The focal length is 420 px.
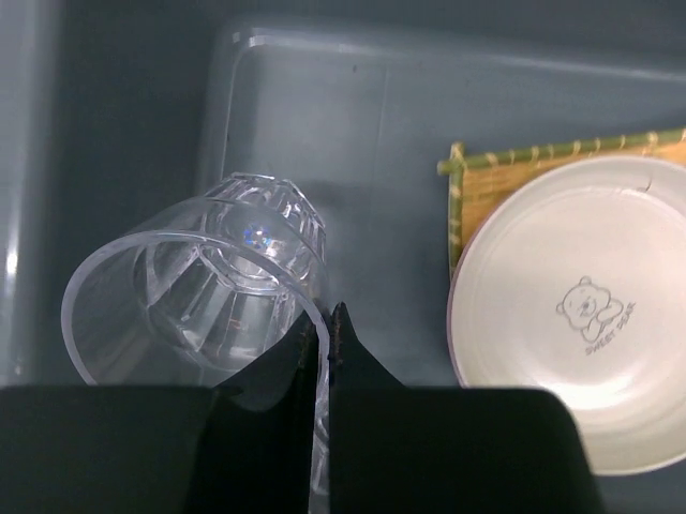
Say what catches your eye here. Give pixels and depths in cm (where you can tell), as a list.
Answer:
- glass (198,289)
- bin (375,118): 30.1 cm

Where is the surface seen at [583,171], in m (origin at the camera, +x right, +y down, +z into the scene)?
(0.154, -0.057, 0.267)

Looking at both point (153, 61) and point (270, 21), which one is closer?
point (153, 61)

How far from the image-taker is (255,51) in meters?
0.299

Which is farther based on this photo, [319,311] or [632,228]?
[632,228]

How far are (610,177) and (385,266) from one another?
158 millimetres

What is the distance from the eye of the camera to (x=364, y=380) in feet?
0.264

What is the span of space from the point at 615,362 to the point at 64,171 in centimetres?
34.4

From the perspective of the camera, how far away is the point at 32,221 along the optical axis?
17.0 cm

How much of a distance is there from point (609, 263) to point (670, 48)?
0.139 metres

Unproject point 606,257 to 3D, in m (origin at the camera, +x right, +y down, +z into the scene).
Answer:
(0.179, -0.002, 0.284)

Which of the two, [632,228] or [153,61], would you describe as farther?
[632,228]

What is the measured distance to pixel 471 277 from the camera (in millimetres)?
272

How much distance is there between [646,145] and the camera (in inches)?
11.17

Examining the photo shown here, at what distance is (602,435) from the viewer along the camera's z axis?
0.276m

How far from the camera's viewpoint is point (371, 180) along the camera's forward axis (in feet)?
0.994

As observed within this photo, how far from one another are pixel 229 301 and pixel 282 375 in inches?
4.75

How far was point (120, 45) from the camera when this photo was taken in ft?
0.684
